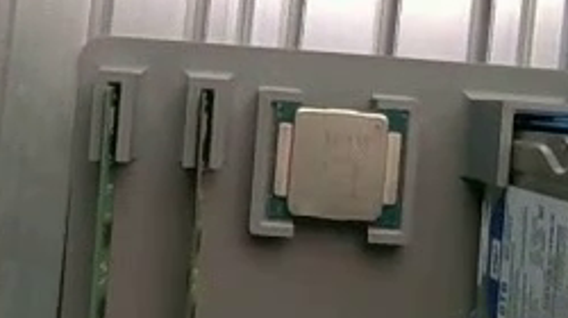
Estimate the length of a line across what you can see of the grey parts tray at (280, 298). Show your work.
True span ≈ 16.7 cm
Edge pixels: (67, 265), (472, 297)
Apparent span = √((472 − 67)² + (297 − 265)²) = 406 px
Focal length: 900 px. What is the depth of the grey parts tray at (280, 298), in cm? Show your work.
Distance = focal length × true span / apparent span = 900 × 16.7 / 406 = 37.0 cm
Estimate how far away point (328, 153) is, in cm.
35.4
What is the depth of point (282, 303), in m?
0.365
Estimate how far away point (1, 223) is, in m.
0.368
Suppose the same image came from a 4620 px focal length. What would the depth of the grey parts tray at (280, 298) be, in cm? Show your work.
Distance = focal length × true span / apparent span = 4620 × 16.7 / 406 = 190.0 cm
